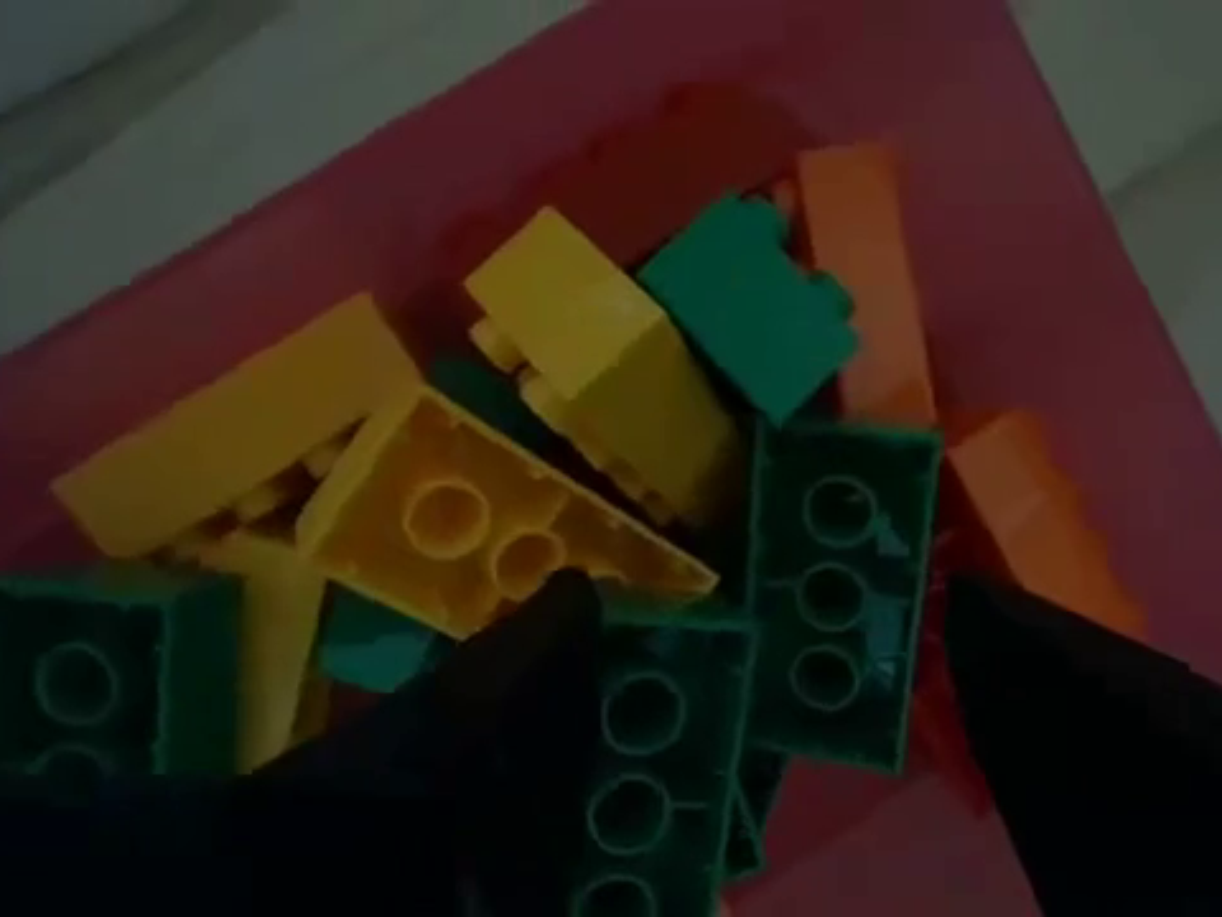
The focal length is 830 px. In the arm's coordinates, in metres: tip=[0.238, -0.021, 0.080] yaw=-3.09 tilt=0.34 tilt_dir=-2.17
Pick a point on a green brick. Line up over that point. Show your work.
Green brick: at (843, 480)
Where the gripper would land: (728, 565)
Error right in the image ≈ 0.019 m
Error up in the image ≈ 0.015 m
Image right, in the arm's axes = (cos(yaw), sin(yaw)) = (cos(-3.09), sin(-3.09)) = (-0.999, -0.052)
Image up, in the arm's axes = (-sin(yaw), cos(yaw)) = (0.052, -0.999)
Move = error right · image right + error up · image up = 0.019 · (-0.999, -0.052) + 0.015 · (0.052, -0.999) = (-0.018, -0.016) m
Target = tip + move = (0.238, -0.021) + (-0.018, -0.016) = (0.220, -0.037) m
Length of the move = √((-0.018)² + (-0.016)²) = 0.024 m
Lined up before moving (within 0.02 m)? 0.024 ≥ 0.02, so no
